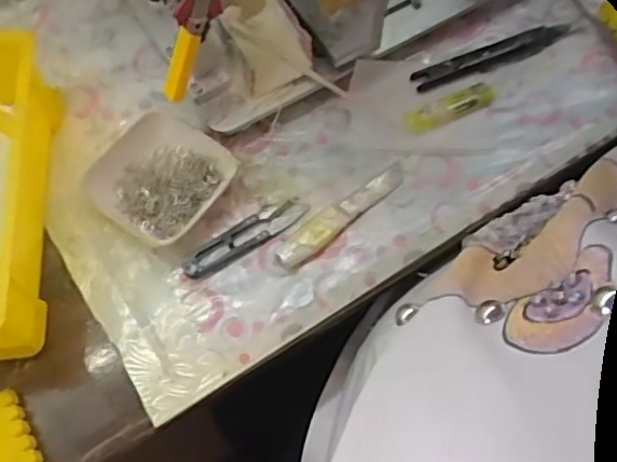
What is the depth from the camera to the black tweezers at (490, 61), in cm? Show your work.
Opposite edges: (410, 82), (570, 25)
Physical size parallel to the image plane ≈ 14.7 cm
Size in the image = sqrt((570 - 410)^2 + (82 - 25)^2) = 170 px
Focal length ≈ 660 px
Distance = focal length * physical size / size in the image = 660 * 14.7 / 170 = 57.1 cm
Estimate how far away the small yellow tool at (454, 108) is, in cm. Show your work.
Opposite edges: (406, 127), (494, 89)
Physical size parallel to the image plane ≈ 8.0 cm
Size in the image = sqrt((494 - 406)^2 + (127 - 89)^2) = 96 px
Distance = focal length * physical size / size in the image = 660 * 8.0 / 96 = 55.0 cm
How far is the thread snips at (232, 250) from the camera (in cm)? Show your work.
Opposite edges: (184, 273), (297, 204)
Physical size parallel to the image plane ≈ 10.1 cm
Size in the image = sqrt((297 - 184)^2 + (273 - 204)^2) = 132 px
Distance = focal length * physical size / size in the image = 660 * 10.1 / 132 = 50.5 cm
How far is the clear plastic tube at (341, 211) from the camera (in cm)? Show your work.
Opposite edges: (280, 264), (400, 162)
Physical size parallel to the image plane ≈ 12.1 cm
Size in the image = sqrt((400 - 280)^2 + (264 - 162)^2) = 157 px
Distance = focal length * physical size / size in the image = 660 * 12.1 / 157 = 50.9 cm
